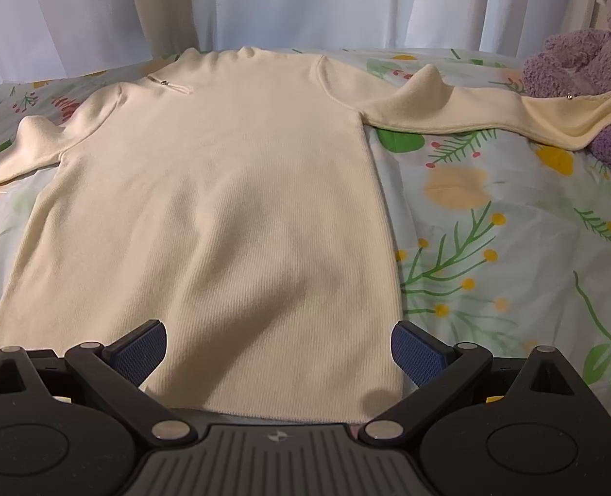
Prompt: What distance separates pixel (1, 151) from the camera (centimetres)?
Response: 43.1 cm

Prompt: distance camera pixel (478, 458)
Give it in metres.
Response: 0.045 m

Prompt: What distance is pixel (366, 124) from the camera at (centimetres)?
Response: 39.6 cm

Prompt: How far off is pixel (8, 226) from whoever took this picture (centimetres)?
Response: 31.7 cm

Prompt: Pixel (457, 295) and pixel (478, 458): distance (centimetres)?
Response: 22.9 cm

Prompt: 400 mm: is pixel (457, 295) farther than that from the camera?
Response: no

